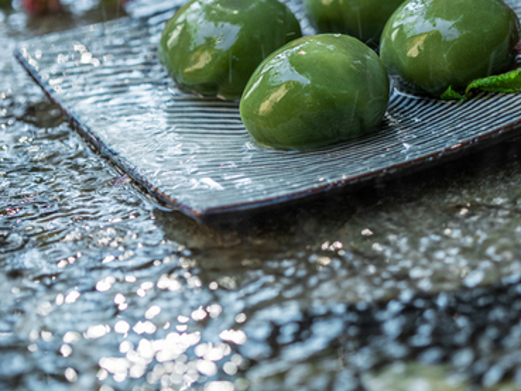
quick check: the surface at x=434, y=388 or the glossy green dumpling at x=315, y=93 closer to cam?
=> The surface at x=434, y=388
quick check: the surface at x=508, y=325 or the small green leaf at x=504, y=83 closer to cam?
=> The surface at x=508, y=325
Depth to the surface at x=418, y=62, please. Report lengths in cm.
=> 50.4 cm
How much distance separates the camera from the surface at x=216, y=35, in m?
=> 0.528 m
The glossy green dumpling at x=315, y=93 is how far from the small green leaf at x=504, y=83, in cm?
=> 7.0 cm
